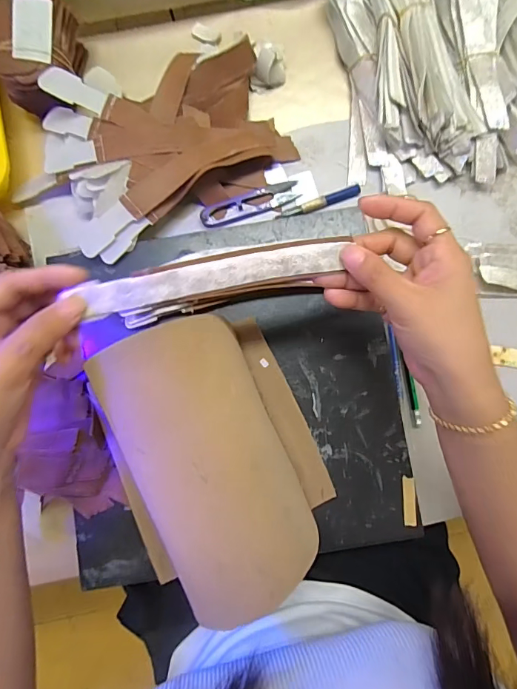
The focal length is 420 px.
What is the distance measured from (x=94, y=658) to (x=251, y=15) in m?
1.413

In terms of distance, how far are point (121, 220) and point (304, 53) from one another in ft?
0.854

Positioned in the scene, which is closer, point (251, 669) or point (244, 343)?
point (251, 669)

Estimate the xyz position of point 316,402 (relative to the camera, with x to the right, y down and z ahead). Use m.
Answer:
(0.053, 0.051, 0.375)

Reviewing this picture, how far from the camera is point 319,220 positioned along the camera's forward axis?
0.383 metres

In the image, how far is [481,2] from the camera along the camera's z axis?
36.7cm

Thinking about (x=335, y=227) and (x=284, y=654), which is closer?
(x=284, y=654)

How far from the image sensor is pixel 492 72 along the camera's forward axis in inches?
14.36

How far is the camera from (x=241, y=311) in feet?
1.272

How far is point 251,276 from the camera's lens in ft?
0.904

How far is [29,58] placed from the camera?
364 mm

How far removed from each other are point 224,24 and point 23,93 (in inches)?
8.39

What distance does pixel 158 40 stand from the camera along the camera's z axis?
426 mm

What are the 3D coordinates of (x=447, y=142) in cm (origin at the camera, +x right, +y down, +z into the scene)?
(18.1, -19.3, 38.0)

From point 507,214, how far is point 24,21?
0.478m

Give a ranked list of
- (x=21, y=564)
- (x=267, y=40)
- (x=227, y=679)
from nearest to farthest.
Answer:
(x=227, y=679) → (x=21, y=564) → (x=267, y=40)

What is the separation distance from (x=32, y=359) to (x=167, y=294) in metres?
0.085

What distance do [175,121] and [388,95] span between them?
0.198 m

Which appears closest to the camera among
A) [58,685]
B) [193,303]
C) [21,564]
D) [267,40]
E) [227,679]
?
[227,679]

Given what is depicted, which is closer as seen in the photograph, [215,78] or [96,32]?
[215,78]

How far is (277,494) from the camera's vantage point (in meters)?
0.271

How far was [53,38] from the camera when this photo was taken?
373 mm

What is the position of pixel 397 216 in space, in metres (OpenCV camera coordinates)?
(0.092, -0.085, 0.266)
